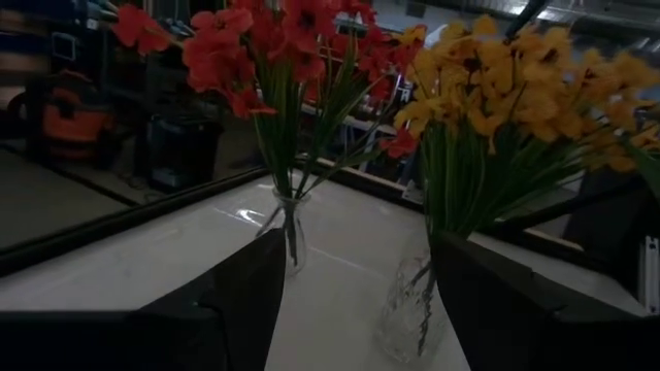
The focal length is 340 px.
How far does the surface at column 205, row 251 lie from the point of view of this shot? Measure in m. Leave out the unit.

0.410

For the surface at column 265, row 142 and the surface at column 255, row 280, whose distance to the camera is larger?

surface at column 265, row 142

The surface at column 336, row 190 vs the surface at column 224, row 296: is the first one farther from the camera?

Yes.

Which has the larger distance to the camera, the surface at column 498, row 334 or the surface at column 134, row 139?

surface at column 134, row 139

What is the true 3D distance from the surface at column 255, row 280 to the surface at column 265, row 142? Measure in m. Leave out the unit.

0.246

